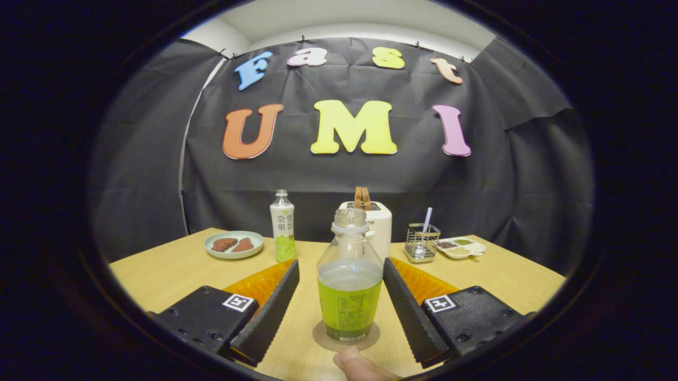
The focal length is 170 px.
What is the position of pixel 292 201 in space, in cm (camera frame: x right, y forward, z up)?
(-19.9, 63.6, -3.3)

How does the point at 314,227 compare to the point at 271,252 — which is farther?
the point at 314,227

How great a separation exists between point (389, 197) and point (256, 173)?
54.5 centimetres

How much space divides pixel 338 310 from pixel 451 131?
0.83 metres

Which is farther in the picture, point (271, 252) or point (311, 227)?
point (311, 227)

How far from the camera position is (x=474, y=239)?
502mm

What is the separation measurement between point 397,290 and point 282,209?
0.34 meters

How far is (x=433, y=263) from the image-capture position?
386mm

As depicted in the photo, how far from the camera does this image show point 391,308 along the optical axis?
22.6 centimetres

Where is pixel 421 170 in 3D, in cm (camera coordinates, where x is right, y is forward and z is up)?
(31.1, 62.6, 10.9)

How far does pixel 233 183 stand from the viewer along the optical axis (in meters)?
0.63

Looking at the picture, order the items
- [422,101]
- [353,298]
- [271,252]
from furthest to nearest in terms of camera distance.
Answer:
[422,101] → [271,252] → [353,298]

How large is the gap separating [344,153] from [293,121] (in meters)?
0.28

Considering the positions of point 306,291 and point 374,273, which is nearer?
point 374,273

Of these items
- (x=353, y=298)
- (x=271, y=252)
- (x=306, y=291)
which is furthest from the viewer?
(x=271, y=252)

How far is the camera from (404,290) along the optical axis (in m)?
0.09

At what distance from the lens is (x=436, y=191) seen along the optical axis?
627mm

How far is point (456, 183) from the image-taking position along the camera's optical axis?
2.036ft

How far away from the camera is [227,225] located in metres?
0.64

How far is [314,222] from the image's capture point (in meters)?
0.64

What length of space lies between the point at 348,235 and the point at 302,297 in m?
0.24

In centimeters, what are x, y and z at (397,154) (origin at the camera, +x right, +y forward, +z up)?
(20.9, 63.4, 17.9)

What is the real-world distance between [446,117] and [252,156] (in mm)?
898
